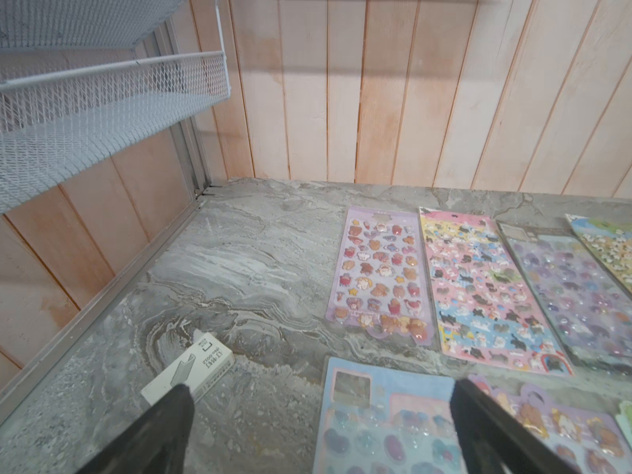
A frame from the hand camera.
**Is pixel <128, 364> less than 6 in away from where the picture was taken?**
nope

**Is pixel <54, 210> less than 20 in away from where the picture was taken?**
yep

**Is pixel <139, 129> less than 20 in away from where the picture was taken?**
yep

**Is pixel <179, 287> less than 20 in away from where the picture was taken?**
yep

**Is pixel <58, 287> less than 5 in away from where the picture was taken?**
nope

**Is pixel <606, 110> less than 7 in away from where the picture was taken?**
nope

